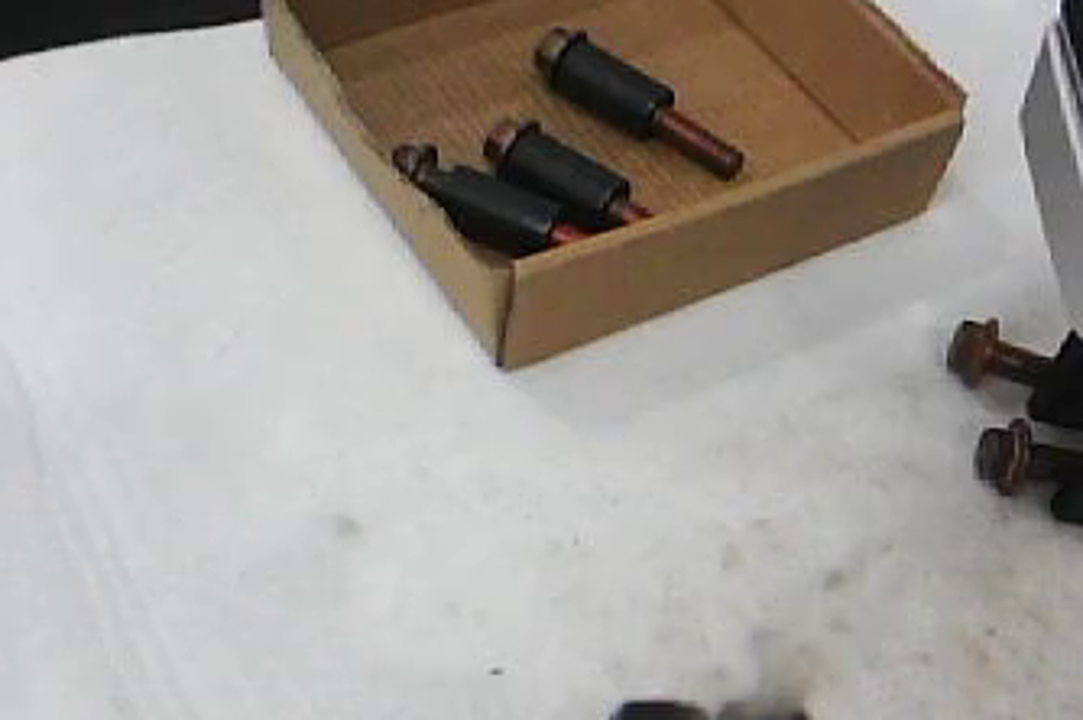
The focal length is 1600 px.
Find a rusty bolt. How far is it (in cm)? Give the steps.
Position in the image: (980, 358)
Edge pixels: (947, 355), (1032, 350)
Size in pixels = √((1032 - 947)² + (355 - 350)²) = 85 px
True size ≈ 2.4 cm
Depth = focal length · true size / size in pixels = 1600 · 2.4 / 85 = 45.2 cm
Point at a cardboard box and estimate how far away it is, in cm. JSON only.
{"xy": [410, 11], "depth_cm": 51.4}
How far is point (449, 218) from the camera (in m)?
0.414
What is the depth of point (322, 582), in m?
0.377
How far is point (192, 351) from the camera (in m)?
0.418
